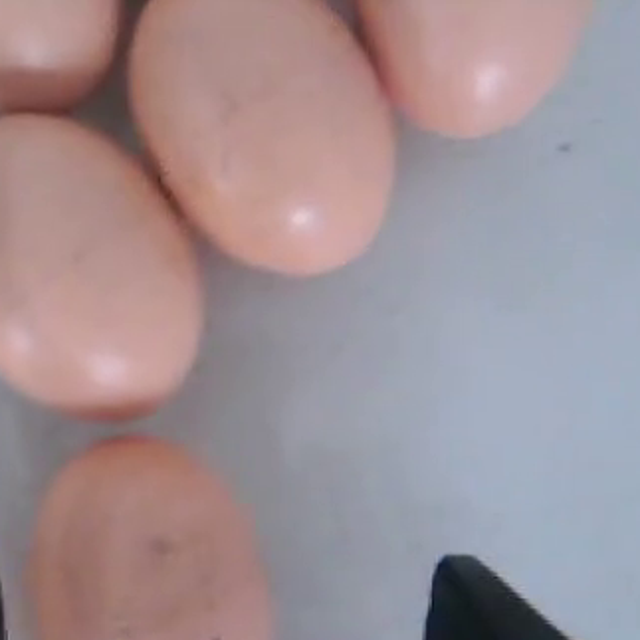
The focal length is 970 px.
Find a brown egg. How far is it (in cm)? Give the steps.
Location: (147, 571)
Edges: (40, 628), (267, 582)
Size in pixels = sqrt((267 - 40)^2 + (628 - 582)^2) = 232 px
True size: about 3.9 cm
Distance from the camera = focal length * true size / size in pixels = 970 * 3.9 / 232 = 16.3 cm
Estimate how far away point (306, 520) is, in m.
0.203
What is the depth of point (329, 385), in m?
0.203
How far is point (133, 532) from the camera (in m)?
0.161
